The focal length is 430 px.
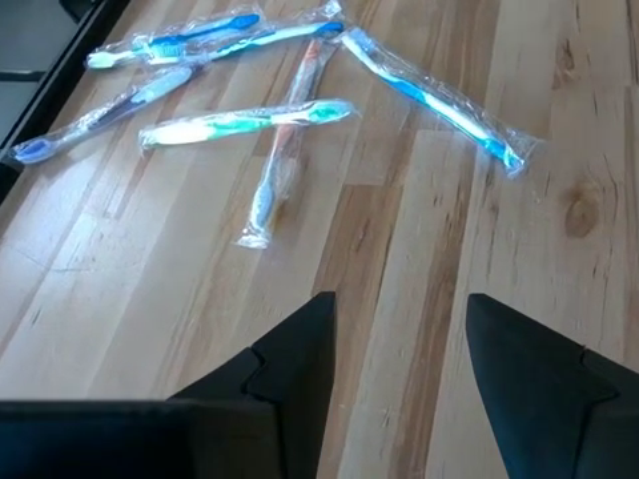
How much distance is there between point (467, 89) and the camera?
12.23 inches

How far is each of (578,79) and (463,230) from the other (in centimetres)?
14.2

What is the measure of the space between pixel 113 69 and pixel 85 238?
0.192 metres

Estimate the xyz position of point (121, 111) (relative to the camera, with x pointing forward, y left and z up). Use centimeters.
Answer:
(42.0, 18.3, 12.0)

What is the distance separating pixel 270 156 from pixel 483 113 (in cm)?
15.5

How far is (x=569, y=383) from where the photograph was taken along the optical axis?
5.9cm

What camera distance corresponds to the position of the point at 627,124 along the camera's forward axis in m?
0.258

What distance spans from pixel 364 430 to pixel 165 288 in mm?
173

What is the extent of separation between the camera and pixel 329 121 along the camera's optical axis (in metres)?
0.339

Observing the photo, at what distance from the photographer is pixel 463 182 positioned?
0.912ft

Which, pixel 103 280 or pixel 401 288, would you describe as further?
pixel 103 280

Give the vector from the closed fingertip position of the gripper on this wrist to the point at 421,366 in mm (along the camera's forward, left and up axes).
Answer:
(129, -37, -51)

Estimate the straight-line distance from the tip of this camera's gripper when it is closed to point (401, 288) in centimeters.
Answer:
15.6

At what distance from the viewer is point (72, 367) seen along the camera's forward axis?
312 millimetres

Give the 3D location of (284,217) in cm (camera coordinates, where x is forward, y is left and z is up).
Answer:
(31.3, 2.4, 1.6)

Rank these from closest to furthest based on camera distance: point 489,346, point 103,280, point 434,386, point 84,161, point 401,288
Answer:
point 489,346, point 434,386, point 401,288, point 103,280, point 84,161

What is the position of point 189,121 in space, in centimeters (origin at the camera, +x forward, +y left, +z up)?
(36.2, 10.5, 9.6)

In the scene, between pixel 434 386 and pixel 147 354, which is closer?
pixel 434 386

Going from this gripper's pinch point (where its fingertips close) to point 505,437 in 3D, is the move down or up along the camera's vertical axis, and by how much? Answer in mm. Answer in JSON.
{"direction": "down", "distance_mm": 17}

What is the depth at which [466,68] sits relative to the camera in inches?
12.59

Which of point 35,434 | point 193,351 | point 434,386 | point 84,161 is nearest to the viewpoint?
point 35,434

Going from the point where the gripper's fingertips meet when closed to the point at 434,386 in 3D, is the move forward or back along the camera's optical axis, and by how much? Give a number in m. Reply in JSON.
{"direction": "forward", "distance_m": 0.122}

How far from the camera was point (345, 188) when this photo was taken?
30.7 cm

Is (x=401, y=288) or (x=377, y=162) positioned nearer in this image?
(x=401, y=288)

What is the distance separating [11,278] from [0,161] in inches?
4.73

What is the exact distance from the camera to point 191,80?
41.5 cm

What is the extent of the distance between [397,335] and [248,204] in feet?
0.498
